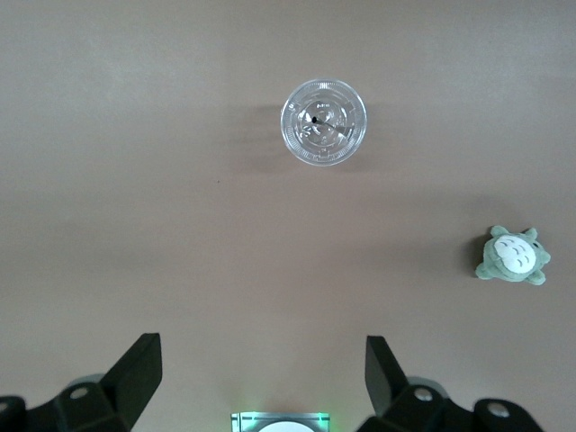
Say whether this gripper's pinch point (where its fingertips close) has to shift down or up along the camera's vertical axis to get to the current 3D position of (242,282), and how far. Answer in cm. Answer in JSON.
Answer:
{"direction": "down", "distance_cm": 5.3}

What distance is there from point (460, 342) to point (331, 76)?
20.60 inches

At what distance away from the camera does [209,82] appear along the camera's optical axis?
518mm

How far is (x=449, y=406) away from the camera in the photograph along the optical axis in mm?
103

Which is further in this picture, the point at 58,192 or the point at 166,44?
the point at 58,192

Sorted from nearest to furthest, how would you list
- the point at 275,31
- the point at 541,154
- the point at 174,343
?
the point at 275,31
the point at 541,154
the point at 174,343

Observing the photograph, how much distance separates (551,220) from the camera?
1.884ft

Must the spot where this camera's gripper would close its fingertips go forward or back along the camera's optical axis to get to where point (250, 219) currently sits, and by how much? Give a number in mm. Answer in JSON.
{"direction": "forward", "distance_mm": 412}

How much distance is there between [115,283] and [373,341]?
584 millimetres

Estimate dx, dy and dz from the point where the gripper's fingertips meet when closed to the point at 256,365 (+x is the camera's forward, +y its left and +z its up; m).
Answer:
(0.492, 0.054, -0.221)

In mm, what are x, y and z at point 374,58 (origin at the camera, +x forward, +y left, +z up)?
(508, -124, 234)

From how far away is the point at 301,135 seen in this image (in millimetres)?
405

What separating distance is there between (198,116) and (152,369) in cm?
45.4

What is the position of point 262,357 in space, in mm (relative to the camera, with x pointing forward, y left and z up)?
(650, 52, -263)

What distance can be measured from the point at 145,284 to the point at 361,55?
1.691 feet

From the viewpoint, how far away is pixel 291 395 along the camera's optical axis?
2.214 feet

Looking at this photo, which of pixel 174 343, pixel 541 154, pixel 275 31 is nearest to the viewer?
pixel 275 31

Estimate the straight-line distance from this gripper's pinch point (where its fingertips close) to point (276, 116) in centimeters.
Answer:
42.5

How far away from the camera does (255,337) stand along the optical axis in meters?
0.638

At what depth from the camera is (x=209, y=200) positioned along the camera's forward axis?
22.34 inches

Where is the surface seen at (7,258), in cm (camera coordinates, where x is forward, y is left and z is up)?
(59.7, 48.9, -7.2)

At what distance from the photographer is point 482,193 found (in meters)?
0.563

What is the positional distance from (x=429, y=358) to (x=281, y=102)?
21.03 inches

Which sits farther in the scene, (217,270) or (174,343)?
(174,343)

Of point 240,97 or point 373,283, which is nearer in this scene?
point 240,97

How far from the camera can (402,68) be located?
0.512m

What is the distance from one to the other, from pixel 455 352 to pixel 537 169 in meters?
0.353
